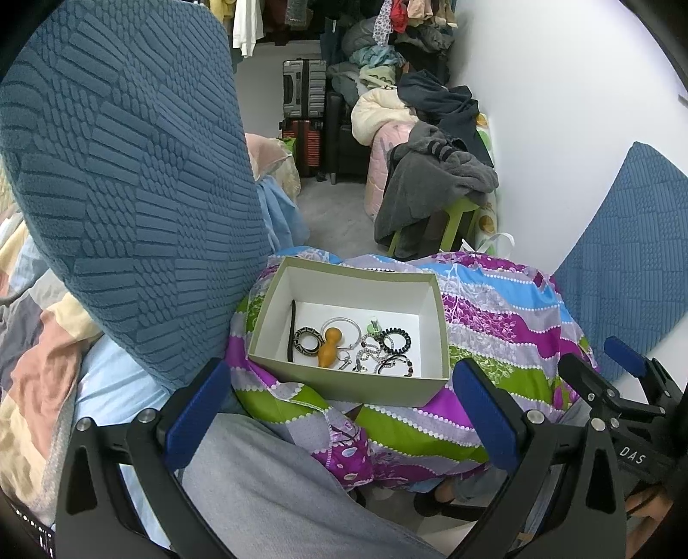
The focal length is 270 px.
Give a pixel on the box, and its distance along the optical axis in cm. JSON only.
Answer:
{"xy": [430, 301], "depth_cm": 39.9}

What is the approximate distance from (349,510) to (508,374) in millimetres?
361

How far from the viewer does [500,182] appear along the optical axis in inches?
35.51

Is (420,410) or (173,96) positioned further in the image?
(420,410)

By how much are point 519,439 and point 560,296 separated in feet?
2.259

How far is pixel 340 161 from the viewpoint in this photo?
155.4cm

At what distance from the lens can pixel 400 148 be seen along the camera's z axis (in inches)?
36.11

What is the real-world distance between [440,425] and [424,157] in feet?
2.704

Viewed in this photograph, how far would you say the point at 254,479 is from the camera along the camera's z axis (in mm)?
183

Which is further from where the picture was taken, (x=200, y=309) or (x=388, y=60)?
(x=388, y=60)

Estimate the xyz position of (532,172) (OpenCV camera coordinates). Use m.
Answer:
(0.667, -0.388, 0.682)

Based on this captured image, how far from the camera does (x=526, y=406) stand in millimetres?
344

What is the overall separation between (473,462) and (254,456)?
38.3 centimetres

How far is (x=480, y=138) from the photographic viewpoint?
2.956 ft

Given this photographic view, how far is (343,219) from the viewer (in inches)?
55.73

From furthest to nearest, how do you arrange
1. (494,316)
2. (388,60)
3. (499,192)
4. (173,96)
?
(388,60), (499,192), (494,316), (173,96)

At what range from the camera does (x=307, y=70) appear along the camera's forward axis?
1.157m

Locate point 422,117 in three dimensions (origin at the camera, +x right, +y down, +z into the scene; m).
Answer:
(0.366, -0.748, 0.980)
